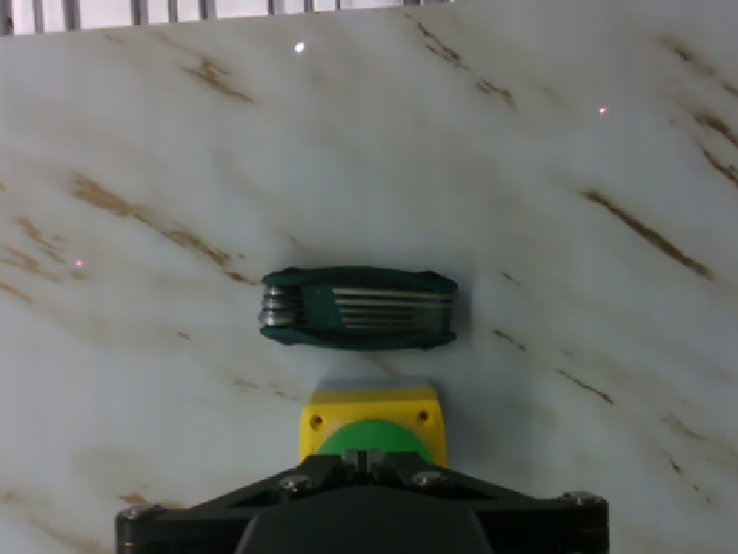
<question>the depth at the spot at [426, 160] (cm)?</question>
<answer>40.7</answer>
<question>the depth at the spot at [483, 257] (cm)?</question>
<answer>40.9</answer>
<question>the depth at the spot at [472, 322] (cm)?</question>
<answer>41.1</answer>
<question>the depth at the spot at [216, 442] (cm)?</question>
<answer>41.6</answer>
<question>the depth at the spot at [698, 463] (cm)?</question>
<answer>41.3</answer>
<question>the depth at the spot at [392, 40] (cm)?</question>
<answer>40.4</answer>
